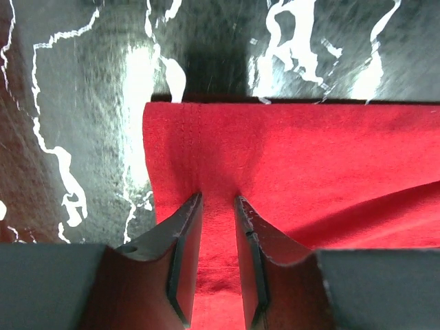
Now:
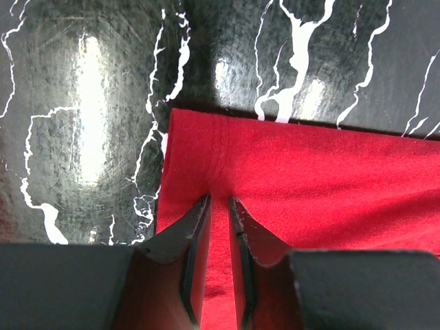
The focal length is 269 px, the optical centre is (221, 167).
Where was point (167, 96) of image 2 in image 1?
[167, 13]
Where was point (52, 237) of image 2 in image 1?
[68, 186]
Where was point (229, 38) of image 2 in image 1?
out of view
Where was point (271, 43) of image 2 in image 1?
out of view
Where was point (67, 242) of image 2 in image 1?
[83, 192]
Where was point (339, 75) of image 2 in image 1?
out of view
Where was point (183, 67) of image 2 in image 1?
out of view
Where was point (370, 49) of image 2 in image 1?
out of view
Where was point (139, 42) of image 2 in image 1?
out of view
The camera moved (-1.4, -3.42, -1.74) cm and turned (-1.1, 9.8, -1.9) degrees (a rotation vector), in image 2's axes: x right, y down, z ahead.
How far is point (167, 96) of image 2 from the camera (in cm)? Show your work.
Same point in image 1: (167, 13)
Lens distortion: small
With the camera's turn undone = (167, 13) rotated by (1.1, -9.8, 1.9) degrees = (122, -4)
Disparity in y = -4 − 96 = -100 px
Pixels from centre = -4 − 167 = -171 px
Depth = (focal length × move down − pixels from centre × move ahead) / disparity = (269 × (-3.42) − (-171) × (-1.74)) / (-100) = (-919.98 − 297.54) / (-100) = -1217.52 / (-100) = 12.2 cm
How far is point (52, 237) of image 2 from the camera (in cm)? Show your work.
Same point in image 1: (68, 186)
Lens distortion: small
With the camera's turn undone = (68, 186) rotated by (1.1, -9.8, 1.9) degrees = (-1, 176)
Disparity in y = 176 − 237 = -61 px
Pixels from centre = 176 − 167 = 9 px
Depth = (focal length × move down − pixels from centre × move ahead) / disparity = (269 × (-3.42) − 9 × (-1.74)) / (-61) = (-919.98 − (-15.66)) / (-61) = -904.32 / (-61) = 14.8 cm
